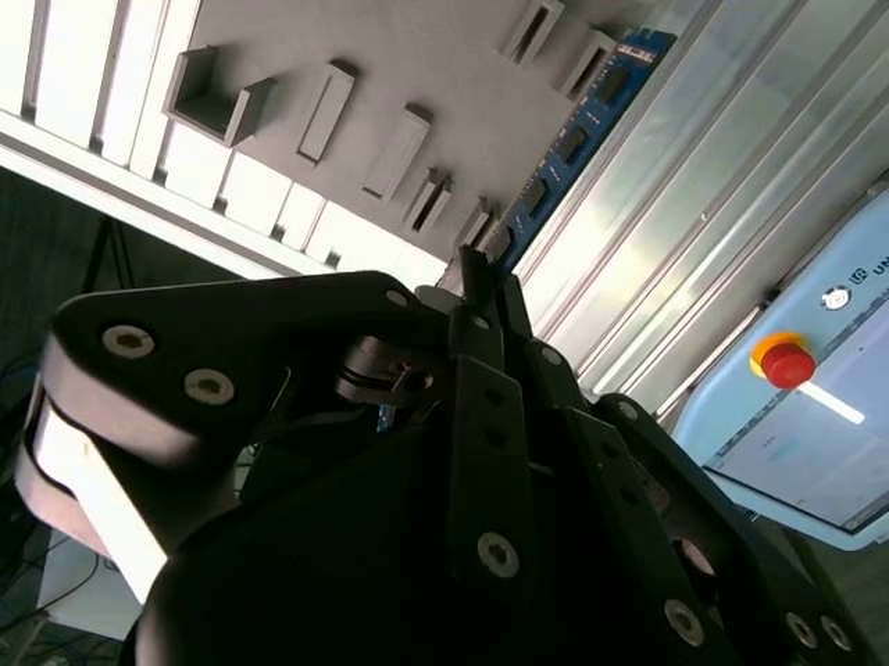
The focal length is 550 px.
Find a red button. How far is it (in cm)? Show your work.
Pixel: (788, 366)
Opposite edges: (776, 345), (799, 383)
Apparent span = √((799 − 776)² + (383 − 345)²) = 44 px
Physical span ≈ 2.8 cm
Depth = focal length × physical span / apparent span = 550 × 2.8 / 44 = 35.0 cm
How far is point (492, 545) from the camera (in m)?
0.069
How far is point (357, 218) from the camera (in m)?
0.355
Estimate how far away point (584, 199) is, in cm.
34.5
